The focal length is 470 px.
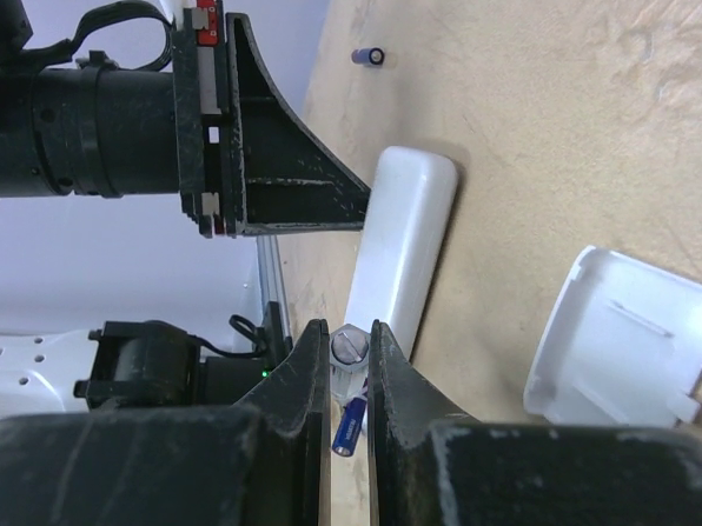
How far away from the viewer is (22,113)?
0.188 m

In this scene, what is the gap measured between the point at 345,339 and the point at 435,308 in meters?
0.075

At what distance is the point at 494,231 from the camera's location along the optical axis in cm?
16.5

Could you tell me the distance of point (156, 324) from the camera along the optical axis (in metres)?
0.385

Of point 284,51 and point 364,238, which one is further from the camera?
point 284,51

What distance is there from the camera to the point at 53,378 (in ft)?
1.094

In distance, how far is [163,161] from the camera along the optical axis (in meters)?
0.206

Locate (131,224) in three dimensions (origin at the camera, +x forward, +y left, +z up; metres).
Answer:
(0.608, 0.288, 0.051)

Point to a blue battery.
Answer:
(346, 428)

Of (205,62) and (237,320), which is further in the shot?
(237,320)

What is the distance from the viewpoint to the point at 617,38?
12.5cm

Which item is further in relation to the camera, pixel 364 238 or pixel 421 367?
pixel 364 238

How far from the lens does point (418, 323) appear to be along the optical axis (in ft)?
0.669

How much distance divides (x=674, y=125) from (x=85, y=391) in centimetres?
37.0

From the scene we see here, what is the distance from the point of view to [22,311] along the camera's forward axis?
655mm

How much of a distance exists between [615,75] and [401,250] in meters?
0.098

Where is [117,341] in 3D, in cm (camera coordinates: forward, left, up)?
(36.7, 18.6, -6.3)

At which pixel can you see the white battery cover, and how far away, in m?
(623, 340), 0.108 m

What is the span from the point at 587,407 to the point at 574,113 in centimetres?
8.4
